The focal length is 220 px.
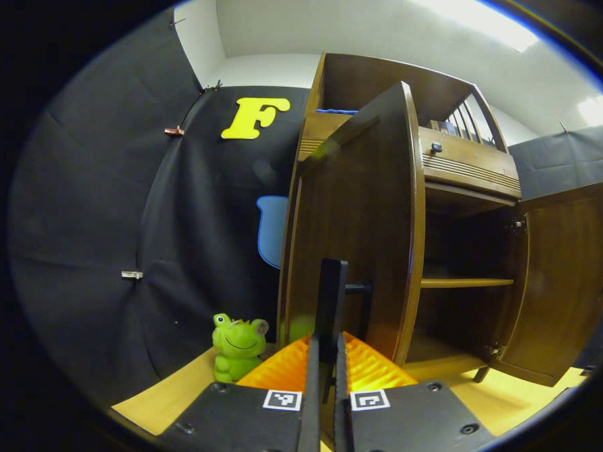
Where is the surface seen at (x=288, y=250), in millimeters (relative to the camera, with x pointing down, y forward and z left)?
(52, 405, 25)

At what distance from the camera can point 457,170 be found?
37.3 cm

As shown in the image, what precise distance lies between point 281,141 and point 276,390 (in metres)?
0.995

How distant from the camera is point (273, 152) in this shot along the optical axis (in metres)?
0.900

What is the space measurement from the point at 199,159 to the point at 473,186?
1026mm

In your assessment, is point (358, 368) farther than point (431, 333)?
No

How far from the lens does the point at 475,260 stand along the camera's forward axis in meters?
0.524

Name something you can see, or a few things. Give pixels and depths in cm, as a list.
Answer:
- green frog toy (238, 346): 42.9 cm

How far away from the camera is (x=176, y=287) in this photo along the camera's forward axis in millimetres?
763

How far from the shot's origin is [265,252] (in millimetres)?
836

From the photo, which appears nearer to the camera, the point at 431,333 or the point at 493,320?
the point at 493,320

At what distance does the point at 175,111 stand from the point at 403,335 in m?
1.215

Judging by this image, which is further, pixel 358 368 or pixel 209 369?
pixel 209 369

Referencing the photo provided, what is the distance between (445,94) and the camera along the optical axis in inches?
23.10

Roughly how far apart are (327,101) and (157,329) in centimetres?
135.5

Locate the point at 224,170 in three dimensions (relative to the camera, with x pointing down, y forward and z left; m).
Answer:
(-0.277, 0.876, 0.343)

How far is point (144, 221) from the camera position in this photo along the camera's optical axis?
0.711 m

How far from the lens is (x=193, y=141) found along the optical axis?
884 mm
